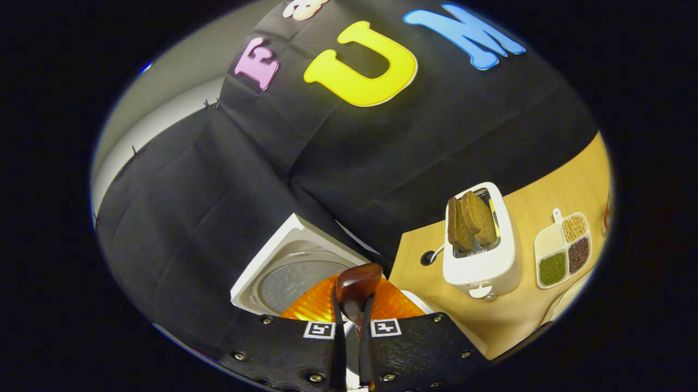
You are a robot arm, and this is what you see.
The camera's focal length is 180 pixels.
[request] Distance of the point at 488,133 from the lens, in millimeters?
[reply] 357 mm
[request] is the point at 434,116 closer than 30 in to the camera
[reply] Yes
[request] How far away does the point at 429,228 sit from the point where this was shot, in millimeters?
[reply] 579 mm
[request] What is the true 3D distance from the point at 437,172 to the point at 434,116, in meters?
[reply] 0.209 m
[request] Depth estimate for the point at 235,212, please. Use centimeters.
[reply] 76.1 cm
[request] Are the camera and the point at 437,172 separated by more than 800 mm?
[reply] No
